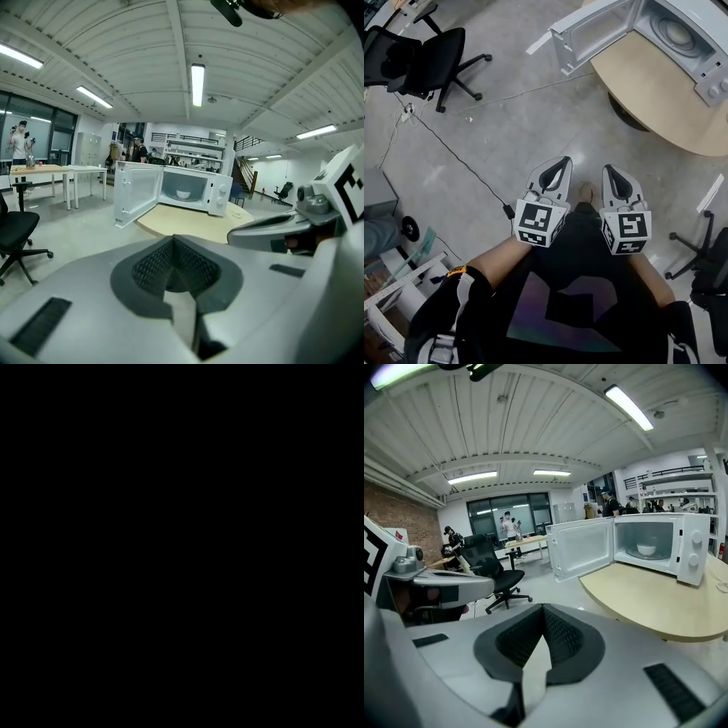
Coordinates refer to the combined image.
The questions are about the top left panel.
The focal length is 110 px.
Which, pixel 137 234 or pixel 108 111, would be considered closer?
pixel 137 234

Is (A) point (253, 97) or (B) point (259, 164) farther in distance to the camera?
(B) point (259, 164)

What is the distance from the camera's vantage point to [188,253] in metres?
0.085

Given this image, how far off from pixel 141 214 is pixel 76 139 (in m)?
4.629

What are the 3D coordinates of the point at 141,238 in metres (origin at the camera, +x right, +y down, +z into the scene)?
(-0.554, 0.792, 1.355)

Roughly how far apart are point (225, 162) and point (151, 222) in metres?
3.578

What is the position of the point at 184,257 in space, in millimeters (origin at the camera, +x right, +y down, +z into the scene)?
(3, 69, 89)

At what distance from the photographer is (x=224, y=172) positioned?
3614 mm

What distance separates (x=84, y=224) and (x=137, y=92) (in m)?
3.298

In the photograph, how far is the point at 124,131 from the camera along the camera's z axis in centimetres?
483.1

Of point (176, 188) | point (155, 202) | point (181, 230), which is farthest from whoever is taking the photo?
point (176, 188)

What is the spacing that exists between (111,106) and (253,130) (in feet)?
15.477

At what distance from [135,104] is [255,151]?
5.396 meters

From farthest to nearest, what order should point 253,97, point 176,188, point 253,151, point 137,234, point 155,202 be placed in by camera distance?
point 253,151 → point 253,97 → point 137,234 → point 176,188 → point 155,202

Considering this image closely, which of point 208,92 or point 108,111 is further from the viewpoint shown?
point 108,111

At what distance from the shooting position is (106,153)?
4409 millimetres

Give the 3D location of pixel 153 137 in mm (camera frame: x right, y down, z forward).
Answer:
(-1336, -2128, 4880)

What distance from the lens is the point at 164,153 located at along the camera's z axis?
130.16 inches

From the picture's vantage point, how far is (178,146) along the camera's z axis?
364.8 centimetres

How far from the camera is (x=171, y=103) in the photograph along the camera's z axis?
2.837 meters

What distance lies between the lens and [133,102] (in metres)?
2.798

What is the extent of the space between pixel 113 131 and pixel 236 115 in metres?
5.215

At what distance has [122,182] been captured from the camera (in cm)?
33.5
